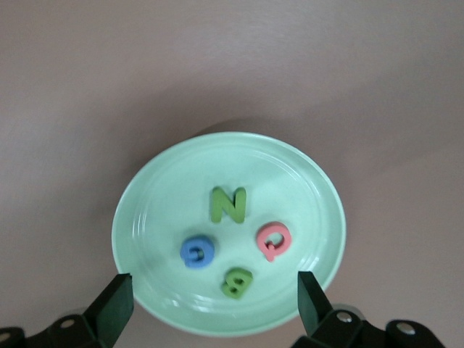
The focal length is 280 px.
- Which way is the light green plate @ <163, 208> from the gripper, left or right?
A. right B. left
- B
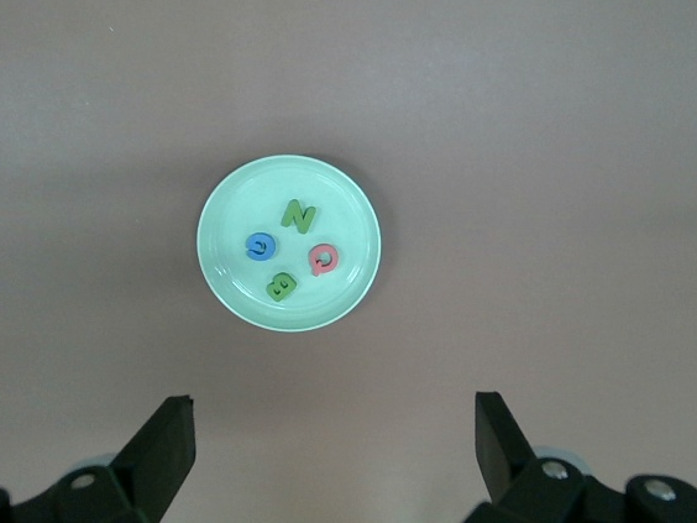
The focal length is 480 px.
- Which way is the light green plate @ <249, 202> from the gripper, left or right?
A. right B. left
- B
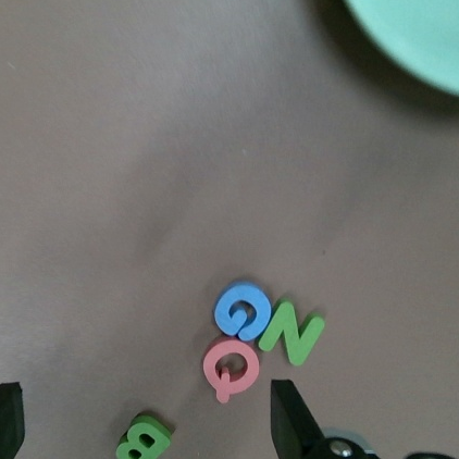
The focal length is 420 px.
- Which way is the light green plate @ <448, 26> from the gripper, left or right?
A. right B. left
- A
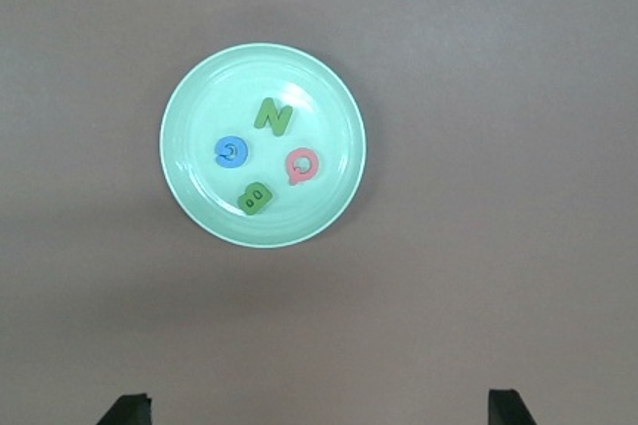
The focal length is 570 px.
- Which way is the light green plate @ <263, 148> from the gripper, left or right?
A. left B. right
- A
